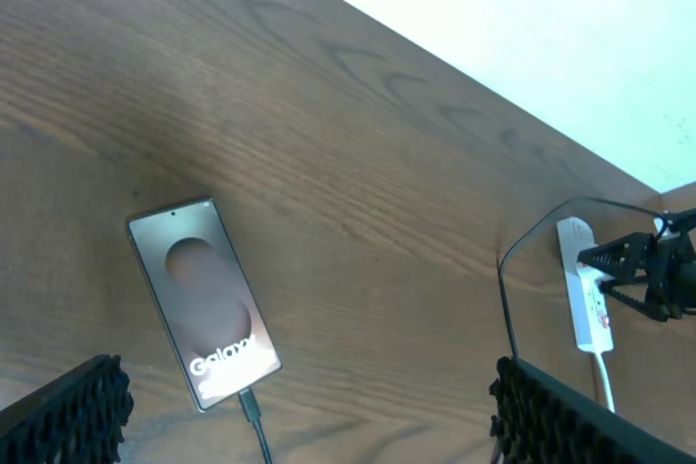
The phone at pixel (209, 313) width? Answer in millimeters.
roughly 75 millimeters
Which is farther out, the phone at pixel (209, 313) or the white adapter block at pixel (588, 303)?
the white adapter block
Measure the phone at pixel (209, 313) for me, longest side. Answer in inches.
roughly 6.3 inches
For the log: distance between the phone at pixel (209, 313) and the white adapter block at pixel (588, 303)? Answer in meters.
roughly 0.550 meters
